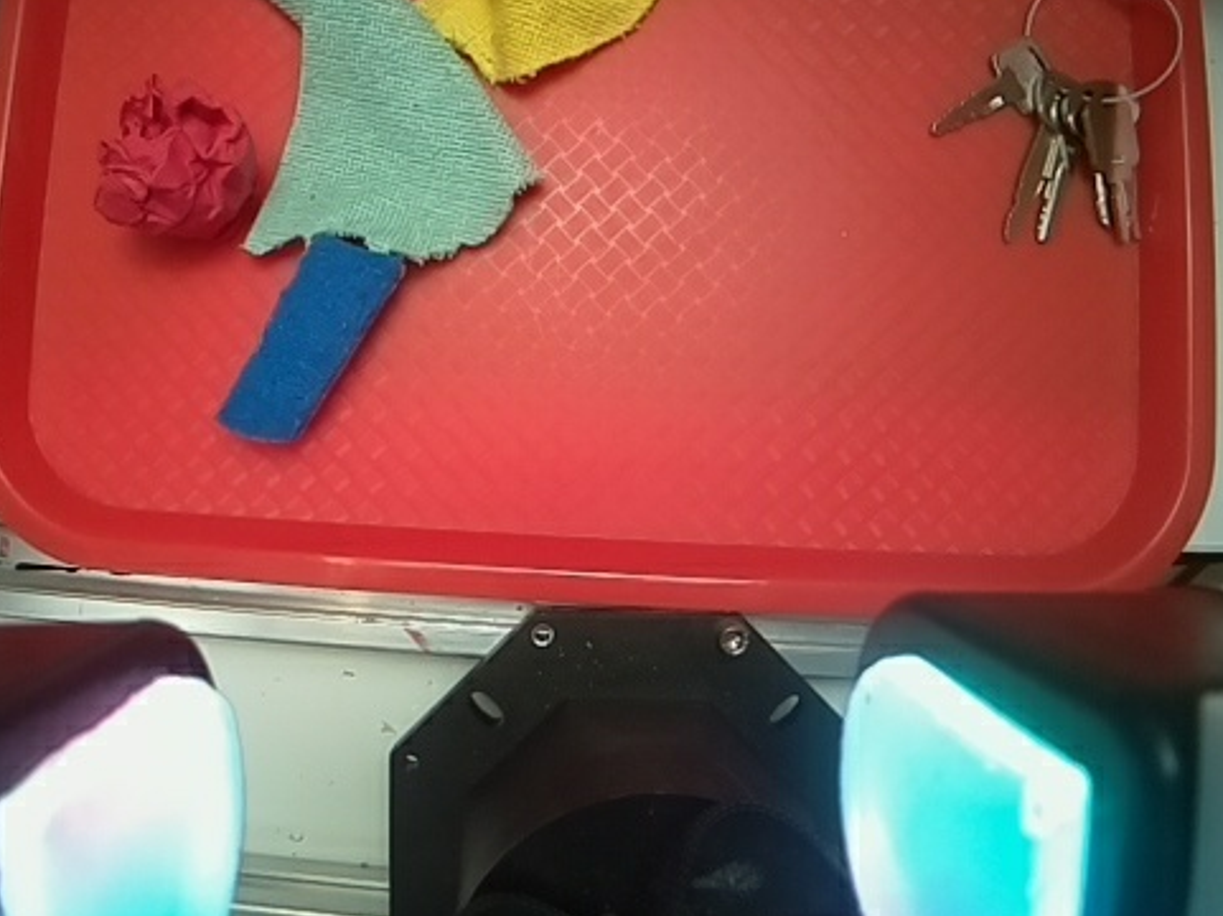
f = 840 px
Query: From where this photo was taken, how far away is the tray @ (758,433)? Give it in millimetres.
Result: 277 mm
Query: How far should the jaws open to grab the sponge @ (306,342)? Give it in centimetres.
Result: 2.9 cm
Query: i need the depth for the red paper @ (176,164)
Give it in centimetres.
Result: 25.3 cm
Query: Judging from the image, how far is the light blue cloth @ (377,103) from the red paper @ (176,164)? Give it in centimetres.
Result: 6.9 cm
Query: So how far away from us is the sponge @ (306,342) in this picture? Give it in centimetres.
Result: 26.3 cm
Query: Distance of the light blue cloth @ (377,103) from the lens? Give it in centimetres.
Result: 28.1 cm
